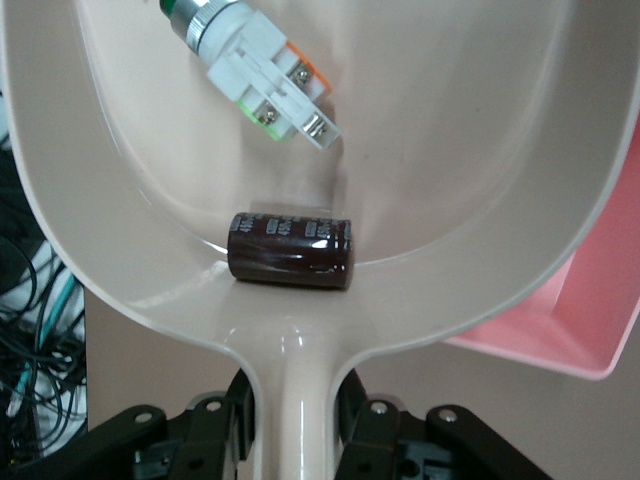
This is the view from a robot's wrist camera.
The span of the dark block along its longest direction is 56 millimetres.
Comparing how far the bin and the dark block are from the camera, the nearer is the dark block.
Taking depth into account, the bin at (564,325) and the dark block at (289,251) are 338 millimetres apart.
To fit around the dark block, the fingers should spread 31 millimetres.
